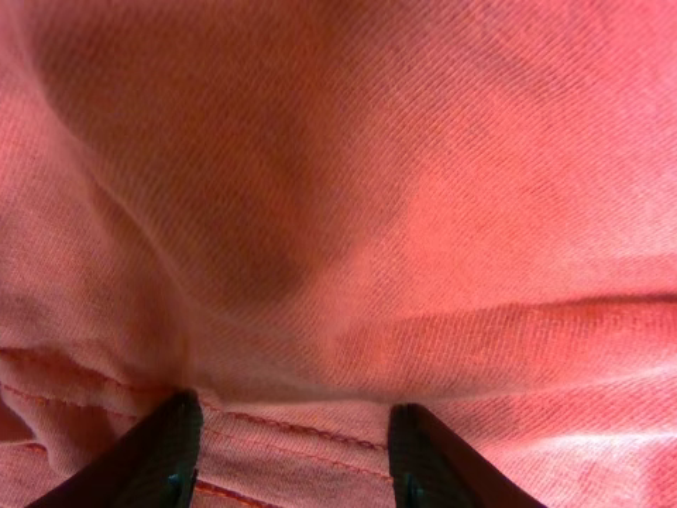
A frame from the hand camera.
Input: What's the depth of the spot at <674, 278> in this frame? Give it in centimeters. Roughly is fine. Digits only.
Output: 8
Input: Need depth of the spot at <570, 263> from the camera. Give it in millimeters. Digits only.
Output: 80
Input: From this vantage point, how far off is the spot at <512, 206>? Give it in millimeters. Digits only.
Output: 75
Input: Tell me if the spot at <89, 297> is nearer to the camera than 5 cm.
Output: No.
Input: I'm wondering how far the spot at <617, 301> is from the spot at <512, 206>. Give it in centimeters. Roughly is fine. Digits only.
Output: 3
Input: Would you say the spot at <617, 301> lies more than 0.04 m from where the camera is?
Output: Yes.
